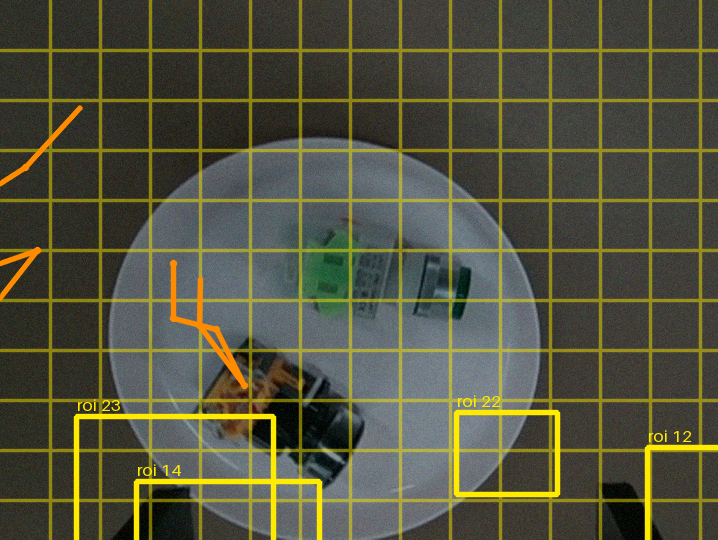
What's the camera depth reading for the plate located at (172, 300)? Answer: I'd estimate 31.3 cm.
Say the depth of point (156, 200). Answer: About 30.8 cm.
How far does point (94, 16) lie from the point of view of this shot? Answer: That's 29.1 cm.
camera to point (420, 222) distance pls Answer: Close to 29.1 cm.
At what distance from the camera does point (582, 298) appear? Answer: 30.3 cm from the camera.
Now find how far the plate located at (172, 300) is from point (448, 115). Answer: I get 14.5 cm.
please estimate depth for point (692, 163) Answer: Its depth is about 28.3 cm.
